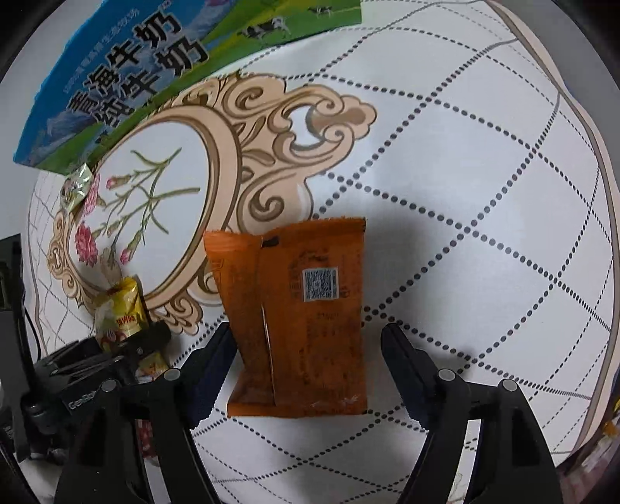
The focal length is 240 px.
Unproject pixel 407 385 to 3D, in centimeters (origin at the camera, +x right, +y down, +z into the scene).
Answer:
(3.8, 4.7, 7.7)

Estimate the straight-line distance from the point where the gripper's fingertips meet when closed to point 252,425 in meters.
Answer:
0.095

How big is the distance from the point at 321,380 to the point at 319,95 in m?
0.157

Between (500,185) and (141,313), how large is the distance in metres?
0.259

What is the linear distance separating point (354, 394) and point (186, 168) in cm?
17.3

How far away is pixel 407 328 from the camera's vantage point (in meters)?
0.114

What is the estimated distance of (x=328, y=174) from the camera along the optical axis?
0.390 ft

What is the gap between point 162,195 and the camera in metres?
0.145

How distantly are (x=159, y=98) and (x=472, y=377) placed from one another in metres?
0.311

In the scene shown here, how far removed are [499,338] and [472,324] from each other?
2.2cm

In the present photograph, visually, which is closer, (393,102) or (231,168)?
(393,102)

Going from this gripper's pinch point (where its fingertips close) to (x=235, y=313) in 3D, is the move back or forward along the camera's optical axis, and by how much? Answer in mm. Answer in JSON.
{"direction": "back", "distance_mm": 22}

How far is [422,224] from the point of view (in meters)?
0.108

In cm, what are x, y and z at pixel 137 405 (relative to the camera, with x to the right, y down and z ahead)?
(-5.3, 4.4, 5.0)

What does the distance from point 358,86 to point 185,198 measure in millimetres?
129

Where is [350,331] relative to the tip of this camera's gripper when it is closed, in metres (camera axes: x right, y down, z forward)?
(0.019, -0.004, -0.021)

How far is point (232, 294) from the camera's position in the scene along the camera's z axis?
106 millimetres

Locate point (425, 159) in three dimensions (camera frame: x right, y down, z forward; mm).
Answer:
(60, -53, 104)

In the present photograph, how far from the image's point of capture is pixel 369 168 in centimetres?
11.3

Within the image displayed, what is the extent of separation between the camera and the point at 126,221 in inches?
6.19

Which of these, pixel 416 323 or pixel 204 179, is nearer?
pixel 416 323

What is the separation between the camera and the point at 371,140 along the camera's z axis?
111 mm

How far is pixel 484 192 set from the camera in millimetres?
97

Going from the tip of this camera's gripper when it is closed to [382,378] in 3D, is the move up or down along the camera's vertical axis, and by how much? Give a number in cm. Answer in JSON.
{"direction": "down", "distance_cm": 2.8}
